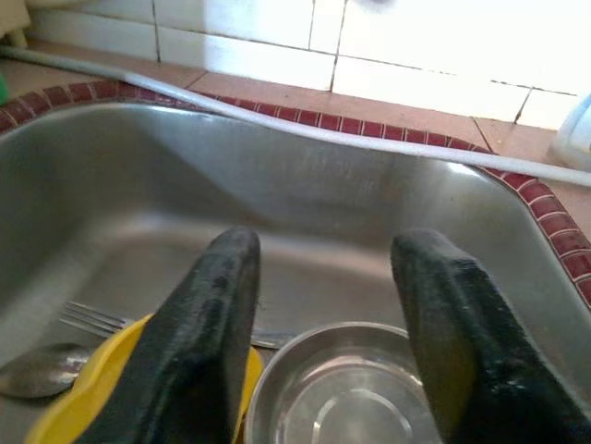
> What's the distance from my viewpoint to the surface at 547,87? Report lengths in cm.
Approximately 36.6cm.
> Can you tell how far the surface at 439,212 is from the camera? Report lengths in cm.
Approximately 33.6cm.
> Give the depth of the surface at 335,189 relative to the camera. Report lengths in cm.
Approximately 35.5cm.
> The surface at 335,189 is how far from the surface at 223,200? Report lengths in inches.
Approximately 4.5in.
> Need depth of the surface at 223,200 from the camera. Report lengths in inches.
Approximately 15.0in.
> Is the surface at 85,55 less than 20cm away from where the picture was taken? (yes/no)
No.
